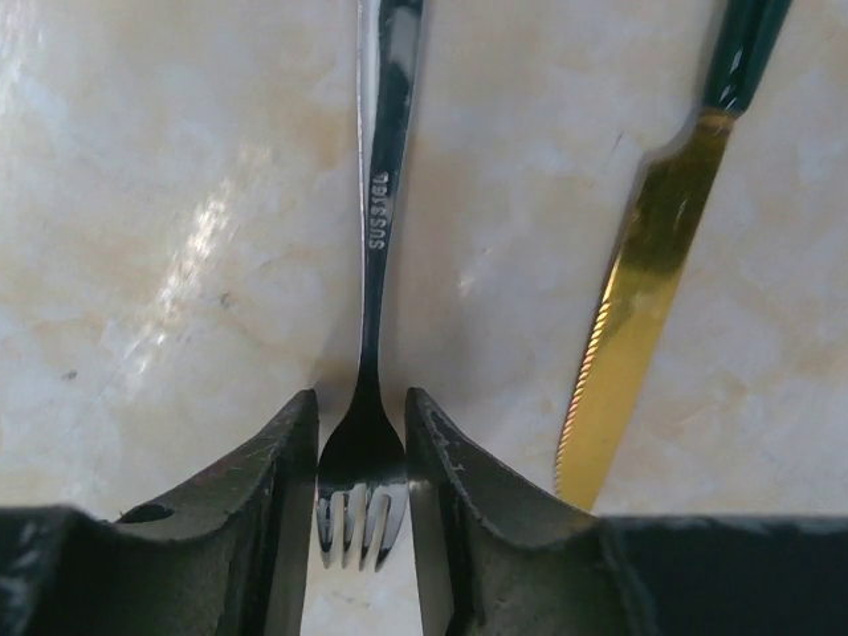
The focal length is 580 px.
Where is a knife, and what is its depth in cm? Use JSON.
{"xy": [663, 219], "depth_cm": 13.4}
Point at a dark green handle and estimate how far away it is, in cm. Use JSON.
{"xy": [729, 96], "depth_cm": 12.1}
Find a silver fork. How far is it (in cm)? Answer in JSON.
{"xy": [362, 469], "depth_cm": 15.4}
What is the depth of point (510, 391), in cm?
15.1
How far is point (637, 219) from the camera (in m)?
0.134
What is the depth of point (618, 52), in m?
0.123
